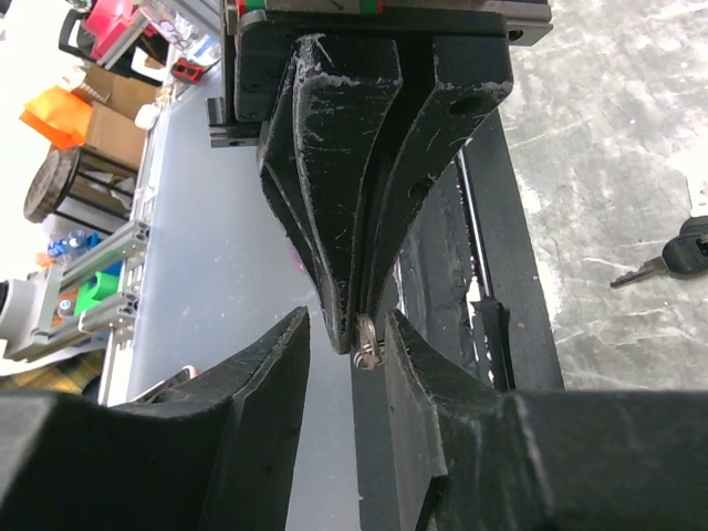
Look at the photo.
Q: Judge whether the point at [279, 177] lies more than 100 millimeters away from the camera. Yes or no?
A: Yes
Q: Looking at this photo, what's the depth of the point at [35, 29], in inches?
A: I'd say 80.2 inches.
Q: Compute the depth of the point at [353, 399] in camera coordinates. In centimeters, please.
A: The point at [353, 399] sits about 34.8 centimeters away.
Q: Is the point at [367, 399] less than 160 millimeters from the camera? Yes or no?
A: No
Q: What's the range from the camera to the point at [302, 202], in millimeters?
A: Around 157 millimeters.
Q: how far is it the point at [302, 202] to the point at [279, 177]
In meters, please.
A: Estimated: 0.012 meters.
